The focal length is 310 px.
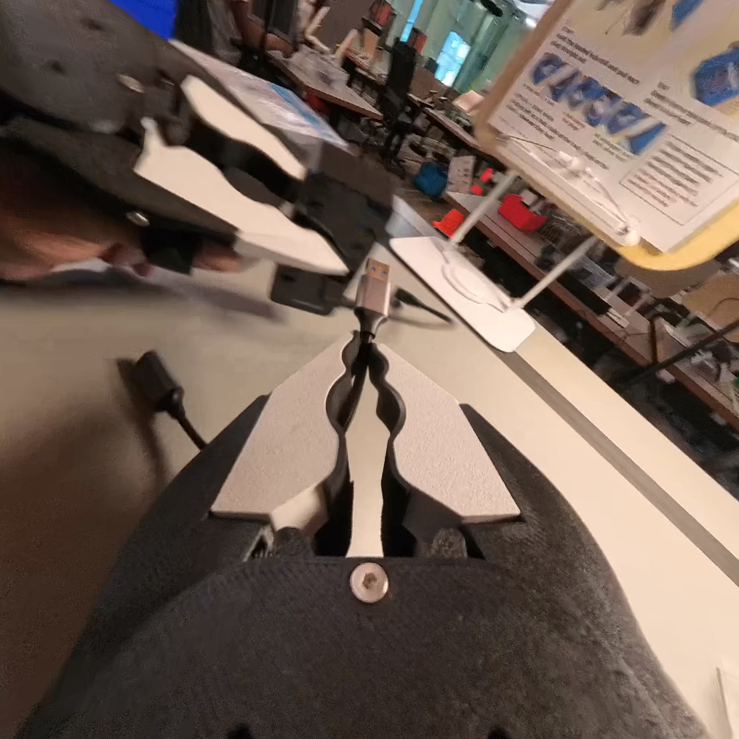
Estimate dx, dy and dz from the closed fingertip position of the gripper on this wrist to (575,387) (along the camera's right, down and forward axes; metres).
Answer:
(0.285, 0.038, 0.273)

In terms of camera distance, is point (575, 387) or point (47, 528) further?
point (575, 387)

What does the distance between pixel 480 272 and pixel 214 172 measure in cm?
47.2

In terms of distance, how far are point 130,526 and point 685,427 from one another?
200.3cm

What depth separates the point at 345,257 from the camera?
18.5cm

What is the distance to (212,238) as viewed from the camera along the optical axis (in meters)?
0.141

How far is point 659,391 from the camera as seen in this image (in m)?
1.377

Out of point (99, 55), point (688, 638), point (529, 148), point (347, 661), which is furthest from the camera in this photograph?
point (529, 148)

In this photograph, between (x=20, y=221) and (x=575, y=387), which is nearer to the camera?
(x=20, y=221)

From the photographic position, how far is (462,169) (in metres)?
3.742

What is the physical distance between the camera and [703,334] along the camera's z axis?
144.6cm

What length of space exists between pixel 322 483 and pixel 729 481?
3705 millimetres

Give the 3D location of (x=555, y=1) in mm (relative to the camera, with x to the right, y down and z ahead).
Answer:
(219, -432, 364)

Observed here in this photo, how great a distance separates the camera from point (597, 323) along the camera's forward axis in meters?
1.329

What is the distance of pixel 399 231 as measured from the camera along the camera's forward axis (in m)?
0.489

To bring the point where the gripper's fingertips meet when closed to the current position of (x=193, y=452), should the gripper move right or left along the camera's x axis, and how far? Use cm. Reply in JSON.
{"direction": "left", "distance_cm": 9.3}

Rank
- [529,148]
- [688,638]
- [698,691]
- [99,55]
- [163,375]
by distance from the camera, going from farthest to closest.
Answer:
[529,148]
[688,638]
[698,691]
[163,375]
[99,55]

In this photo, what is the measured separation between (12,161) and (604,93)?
20.44 inches

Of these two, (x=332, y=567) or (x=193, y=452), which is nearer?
(x=332, y=567)

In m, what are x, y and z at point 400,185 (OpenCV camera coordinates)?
(0.384, -2.284, 3.844)

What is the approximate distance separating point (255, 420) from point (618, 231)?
448 millimetres

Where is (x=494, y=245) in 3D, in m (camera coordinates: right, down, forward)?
(0.653, -0.649, 1.621)

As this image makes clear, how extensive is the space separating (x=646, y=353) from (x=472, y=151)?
3.803 metres

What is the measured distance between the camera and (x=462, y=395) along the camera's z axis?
30.2 cm

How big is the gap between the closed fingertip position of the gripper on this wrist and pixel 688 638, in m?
0.342

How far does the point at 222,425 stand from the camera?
0.594 feet

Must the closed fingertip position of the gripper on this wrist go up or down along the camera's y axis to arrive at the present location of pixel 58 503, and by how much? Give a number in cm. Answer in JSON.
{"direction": "down", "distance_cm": 7.0}
